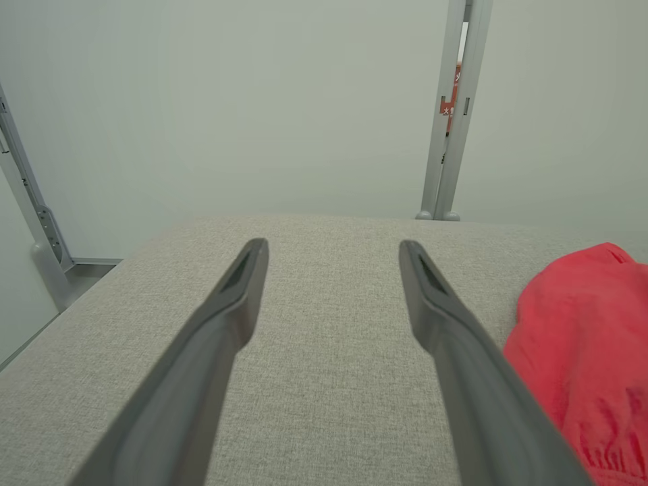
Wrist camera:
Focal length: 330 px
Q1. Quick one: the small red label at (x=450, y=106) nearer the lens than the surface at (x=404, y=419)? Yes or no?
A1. No.

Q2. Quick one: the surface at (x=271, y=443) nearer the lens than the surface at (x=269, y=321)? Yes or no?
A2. Yes.

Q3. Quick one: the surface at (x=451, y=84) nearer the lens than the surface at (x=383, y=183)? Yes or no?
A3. Yes.

